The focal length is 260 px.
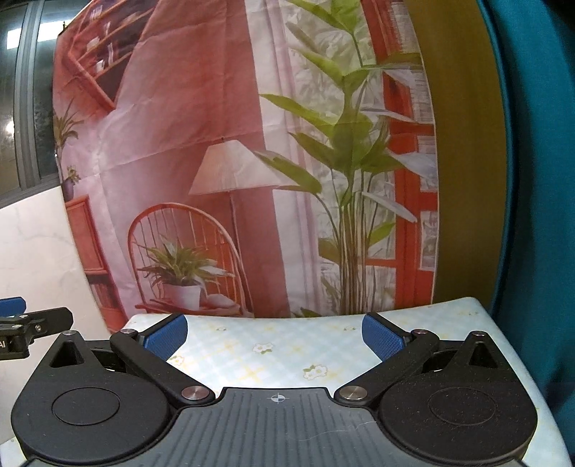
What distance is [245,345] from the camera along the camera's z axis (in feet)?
1.88

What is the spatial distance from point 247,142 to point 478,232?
63.6 centimetres

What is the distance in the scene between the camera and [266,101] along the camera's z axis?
1.789 feet

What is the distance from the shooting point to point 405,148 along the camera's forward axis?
510mm

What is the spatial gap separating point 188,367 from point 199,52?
754mm

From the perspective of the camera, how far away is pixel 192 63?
1.775ft

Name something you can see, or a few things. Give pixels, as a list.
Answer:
- teal curtain (538, 180)

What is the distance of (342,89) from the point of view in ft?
1.63

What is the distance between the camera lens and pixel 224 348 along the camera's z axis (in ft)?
1.88

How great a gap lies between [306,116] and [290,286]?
42.7 cm

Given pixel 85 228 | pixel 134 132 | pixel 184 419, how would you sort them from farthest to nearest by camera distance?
1. pixel 85 228
2. pixel 134 132
3. pixel 184 419

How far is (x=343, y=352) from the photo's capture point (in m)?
0.50

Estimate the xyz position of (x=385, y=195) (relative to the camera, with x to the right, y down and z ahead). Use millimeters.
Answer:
(247, -125, 560)

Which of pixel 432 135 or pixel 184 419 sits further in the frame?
pixel 432 135

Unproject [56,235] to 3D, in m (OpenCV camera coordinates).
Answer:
(-0.969, -0.070, 0.900)

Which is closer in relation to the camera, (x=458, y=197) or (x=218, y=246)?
(x=458, y=197)

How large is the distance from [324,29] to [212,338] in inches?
30.64

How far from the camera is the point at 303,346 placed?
0.55 m
